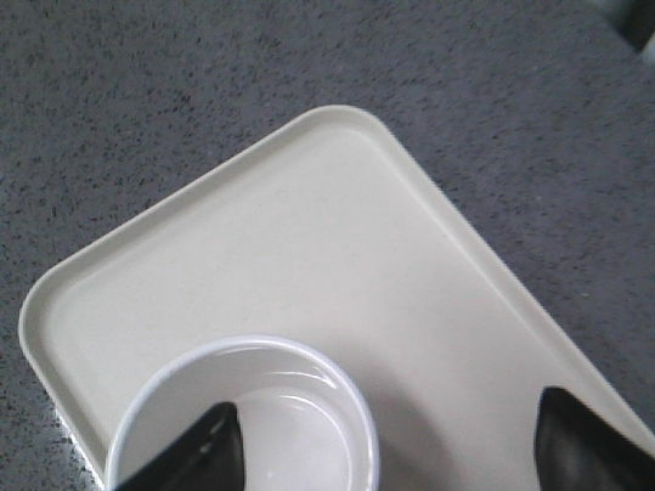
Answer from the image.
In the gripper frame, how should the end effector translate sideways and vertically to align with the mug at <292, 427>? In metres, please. It's 0.050 m to the left and 0.103 m down.
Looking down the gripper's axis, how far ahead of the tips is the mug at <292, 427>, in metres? The mug at <292, 427>: 0.154 m.
